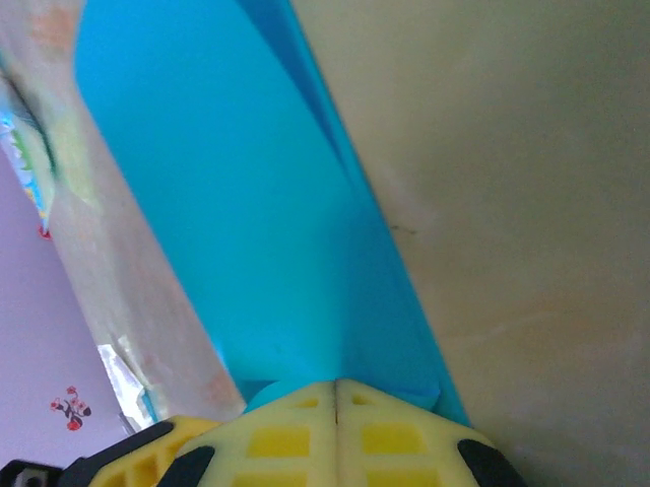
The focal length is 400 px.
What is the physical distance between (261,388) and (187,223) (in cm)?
6.0

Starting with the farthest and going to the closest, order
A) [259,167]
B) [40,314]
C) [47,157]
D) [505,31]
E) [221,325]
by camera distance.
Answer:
1. [40,314]
2. [47,157]
3. [221,325]
4. [259,167]
5. [505,31]

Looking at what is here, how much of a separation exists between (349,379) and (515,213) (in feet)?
0.18

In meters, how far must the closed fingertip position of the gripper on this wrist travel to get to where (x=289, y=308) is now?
0.02

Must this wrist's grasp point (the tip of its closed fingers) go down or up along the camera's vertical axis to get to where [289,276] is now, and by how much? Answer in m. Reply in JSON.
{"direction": "up", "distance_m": 0.029}

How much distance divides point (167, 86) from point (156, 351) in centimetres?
19.1

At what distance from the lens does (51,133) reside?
280 millimetres

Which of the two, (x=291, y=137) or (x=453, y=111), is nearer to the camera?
(x=453, y=111)

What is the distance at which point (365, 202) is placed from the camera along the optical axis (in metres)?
0.07

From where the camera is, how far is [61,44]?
0.18 m

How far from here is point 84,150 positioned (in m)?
0.22

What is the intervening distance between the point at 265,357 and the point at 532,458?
0.08m

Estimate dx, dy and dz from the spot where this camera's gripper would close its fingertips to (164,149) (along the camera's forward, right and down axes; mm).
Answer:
(33, -54, -67)

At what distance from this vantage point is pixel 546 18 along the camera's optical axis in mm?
42

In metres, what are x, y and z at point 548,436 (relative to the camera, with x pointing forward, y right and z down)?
(0.058, 0.033, 0.029)

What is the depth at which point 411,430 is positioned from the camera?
70 millimetres

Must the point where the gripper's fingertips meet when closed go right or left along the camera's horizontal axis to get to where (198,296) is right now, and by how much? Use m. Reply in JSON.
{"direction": "left", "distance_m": 0.050}

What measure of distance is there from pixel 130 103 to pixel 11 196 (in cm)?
58.0

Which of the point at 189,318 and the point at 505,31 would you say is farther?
the point at 189,318

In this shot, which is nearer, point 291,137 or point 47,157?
point 291,137

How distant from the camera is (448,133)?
5.5 cm

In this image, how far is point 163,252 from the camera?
6.72 inches

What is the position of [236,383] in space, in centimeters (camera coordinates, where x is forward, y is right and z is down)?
(14.5, -3.4, 5.1)

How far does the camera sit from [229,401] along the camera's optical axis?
17.0 centimetres

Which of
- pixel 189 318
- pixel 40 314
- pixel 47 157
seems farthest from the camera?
pixel 40 314

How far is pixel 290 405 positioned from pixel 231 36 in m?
0.08

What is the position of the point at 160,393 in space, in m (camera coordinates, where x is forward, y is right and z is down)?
(0.290, -0.123, 0.110)
